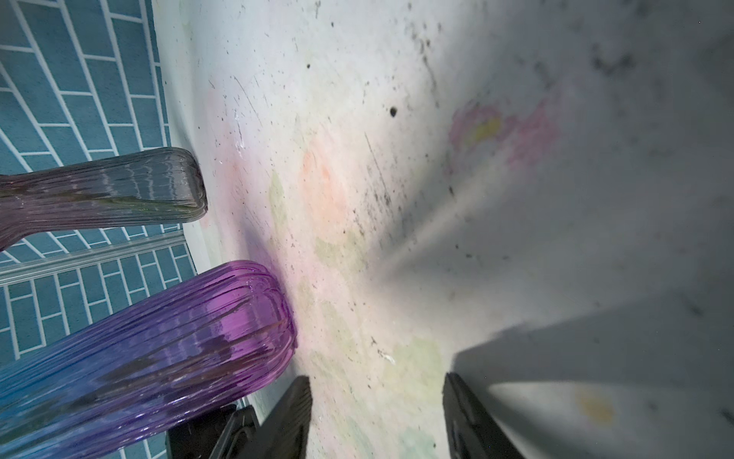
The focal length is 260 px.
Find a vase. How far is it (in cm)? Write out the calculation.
Position in the image: (200, 345)
Edges: (113, 314), (166, 430)
Size in pixels = sqrt((166 - 113)^2 + (430 - 314)^2) = 128 px
True size ≈ 8.8 cm
Depth = focal length * true size / size in pixels = 260 * 8.8 / 128 = 17.9 cm
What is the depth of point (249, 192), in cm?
22.8
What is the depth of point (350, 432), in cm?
18.7
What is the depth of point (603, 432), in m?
0.07
